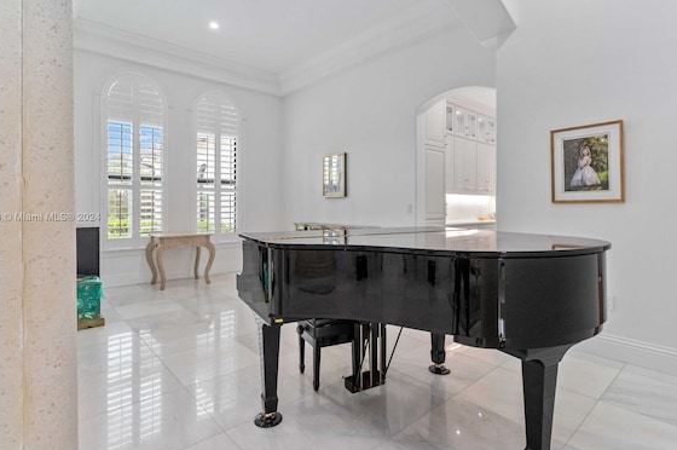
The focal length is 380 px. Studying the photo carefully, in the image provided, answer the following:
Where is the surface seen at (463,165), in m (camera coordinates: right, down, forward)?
(1.85, -0.89, 5.66)

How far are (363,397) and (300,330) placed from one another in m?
0.54

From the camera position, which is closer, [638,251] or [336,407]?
[336,407]

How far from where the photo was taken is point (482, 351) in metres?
3.10

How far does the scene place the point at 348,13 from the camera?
441 centimetres

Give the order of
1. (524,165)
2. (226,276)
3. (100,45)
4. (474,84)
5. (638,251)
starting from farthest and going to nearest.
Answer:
(226,276) → (100,45) → (474,84) → (524,165) → (638,251)

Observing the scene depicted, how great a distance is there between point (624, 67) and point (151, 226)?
18.2ft

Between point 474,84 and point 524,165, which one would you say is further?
point 474,84

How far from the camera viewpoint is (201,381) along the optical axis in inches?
98.0

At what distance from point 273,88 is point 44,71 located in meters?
6.16

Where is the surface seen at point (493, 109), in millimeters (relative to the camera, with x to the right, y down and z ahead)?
(2554, -1905, 6273)

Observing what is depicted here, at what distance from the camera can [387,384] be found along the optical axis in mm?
2463

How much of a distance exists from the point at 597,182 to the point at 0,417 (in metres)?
3.46

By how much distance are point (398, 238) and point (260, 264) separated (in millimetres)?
746

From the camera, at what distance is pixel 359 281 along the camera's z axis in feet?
5.37

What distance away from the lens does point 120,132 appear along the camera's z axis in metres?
5.08

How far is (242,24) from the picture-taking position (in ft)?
15.3

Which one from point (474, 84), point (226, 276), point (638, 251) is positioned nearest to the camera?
point (638, 251)

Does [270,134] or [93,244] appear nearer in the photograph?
[93,244]

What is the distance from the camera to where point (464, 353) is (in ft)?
9.85

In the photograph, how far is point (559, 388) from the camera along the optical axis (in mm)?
2462

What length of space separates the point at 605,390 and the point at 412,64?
12.4ft

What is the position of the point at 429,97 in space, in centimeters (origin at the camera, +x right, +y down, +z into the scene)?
(107, -150, 445)
